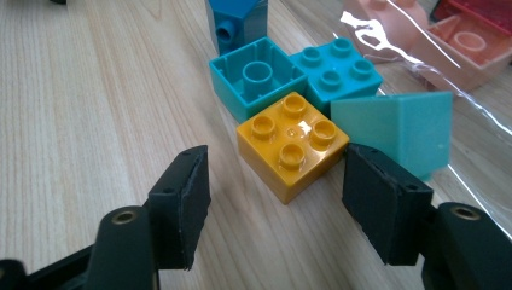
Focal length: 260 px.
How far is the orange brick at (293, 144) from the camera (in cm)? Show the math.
Physical size ≈ 3.3 cm
Opposite edges: (263, 110), (319, 174)
Apparent size = √((319 − 263)² + (174 − 110)²) = 85 px
Distance from the camera = focal length × physical size / apparent size = 260 × 3.3 / 85 = 10.1 cm
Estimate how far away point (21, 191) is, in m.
0.110
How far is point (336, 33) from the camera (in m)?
0.160
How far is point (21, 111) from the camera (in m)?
0.131
